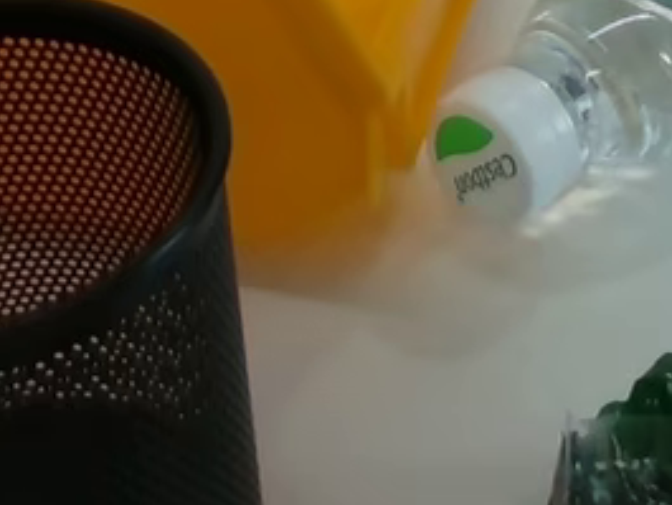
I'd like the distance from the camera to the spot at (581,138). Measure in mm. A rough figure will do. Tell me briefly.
Somewhere near 333 mm.

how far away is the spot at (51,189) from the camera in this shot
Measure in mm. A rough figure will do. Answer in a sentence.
Its depth is about 267 mm.

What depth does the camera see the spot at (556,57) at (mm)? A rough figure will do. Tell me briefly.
336 mm or so.

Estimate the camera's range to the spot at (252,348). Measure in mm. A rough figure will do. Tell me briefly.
335 mm.

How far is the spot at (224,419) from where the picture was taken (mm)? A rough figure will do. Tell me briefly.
Somewhere near 245 mm.

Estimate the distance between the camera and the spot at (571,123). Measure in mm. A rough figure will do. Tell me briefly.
Roughly 331 mm.

